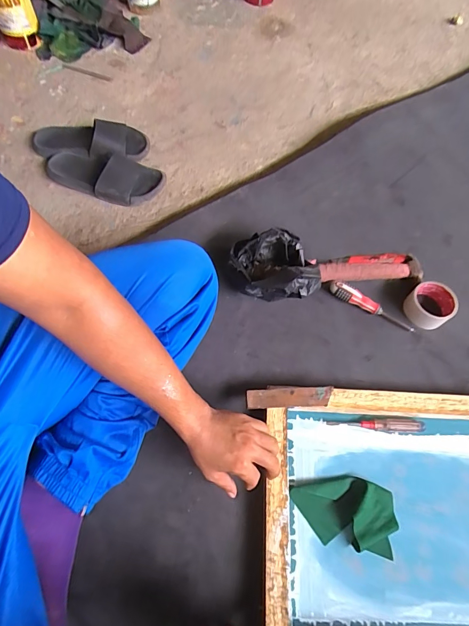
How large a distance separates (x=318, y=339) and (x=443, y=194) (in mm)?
491

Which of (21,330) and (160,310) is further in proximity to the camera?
(160,310)

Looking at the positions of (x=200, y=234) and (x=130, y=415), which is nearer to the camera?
(x=130, y=415)

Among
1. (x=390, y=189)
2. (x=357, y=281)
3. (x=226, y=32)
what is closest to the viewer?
(x=357, y=281)

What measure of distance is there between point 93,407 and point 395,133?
0.949 meters

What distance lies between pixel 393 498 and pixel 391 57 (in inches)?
49.77

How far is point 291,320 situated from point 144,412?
32.7 centimetres

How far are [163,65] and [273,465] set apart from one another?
1.066 m

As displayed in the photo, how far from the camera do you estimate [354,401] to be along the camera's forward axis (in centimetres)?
62.5

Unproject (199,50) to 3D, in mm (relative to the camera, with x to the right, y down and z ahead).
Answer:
(-105, -787, 1083)

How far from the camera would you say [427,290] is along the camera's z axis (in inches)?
28.49

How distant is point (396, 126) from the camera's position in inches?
36.98

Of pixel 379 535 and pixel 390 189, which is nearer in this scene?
pixel 379 535

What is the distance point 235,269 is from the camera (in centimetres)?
68.7

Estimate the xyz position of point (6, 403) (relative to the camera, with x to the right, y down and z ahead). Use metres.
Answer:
(-0.286, 0.114, 0.454)

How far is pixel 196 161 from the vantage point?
92.3 cm

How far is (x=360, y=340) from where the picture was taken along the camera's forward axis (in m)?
0.706

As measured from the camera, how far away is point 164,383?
1.542 ft

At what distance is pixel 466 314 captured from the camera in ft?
2.429

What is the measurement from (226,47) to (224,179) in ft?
1.596

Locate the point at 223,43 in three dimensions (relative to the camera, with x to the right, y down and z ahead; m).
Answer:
(-0.034, -0.811, 1.087)

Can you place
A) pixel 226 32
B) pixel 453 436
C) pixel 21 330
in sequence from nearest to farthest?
pixel 21 330 < pixel 453 436 < pixel 226 32

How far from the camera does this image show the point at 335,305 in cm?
72.6
